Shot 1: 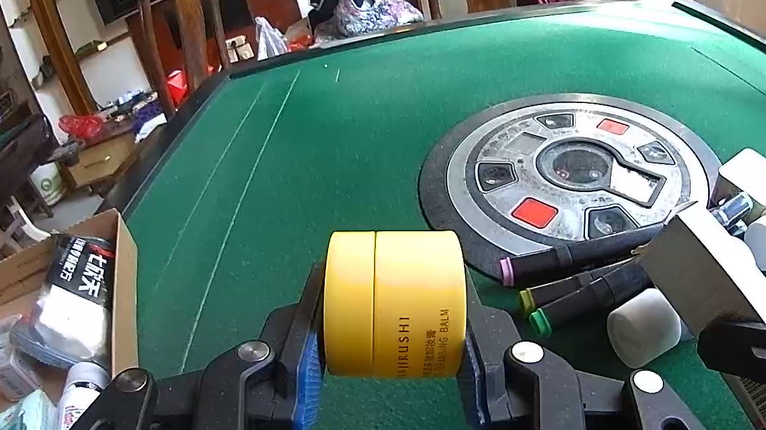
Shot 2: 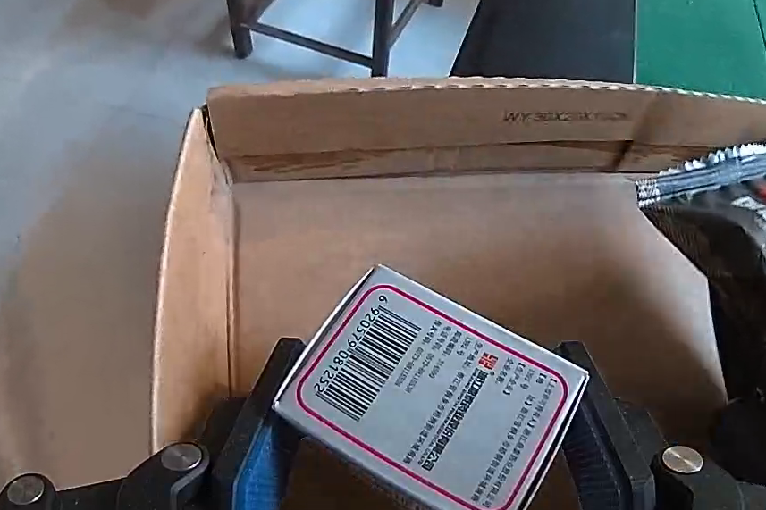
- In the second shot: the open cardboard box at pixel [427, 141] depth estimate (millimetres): 148
